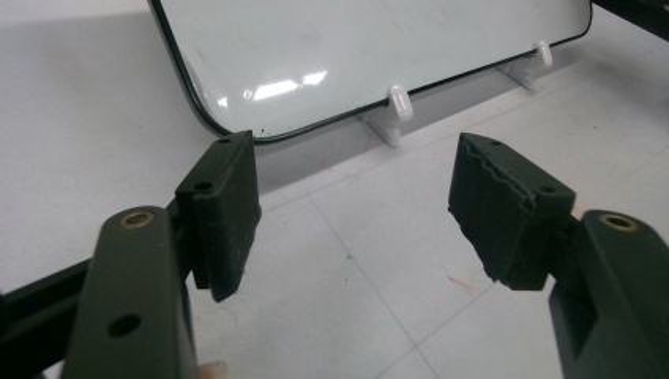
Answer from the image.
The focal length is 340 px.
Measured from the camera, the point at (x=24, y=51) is twenty-two centimetres away.
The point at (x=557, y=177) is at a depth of twenty-three centimetres.
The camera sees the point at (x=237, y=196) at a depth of nine centimetres.
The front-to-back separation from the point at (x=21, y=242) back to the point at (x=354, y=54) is five centimetres.
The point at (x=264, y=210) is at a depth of seventeen centimetres.
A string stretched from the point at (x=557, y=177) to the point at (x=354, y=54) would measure sixteen centimetres.
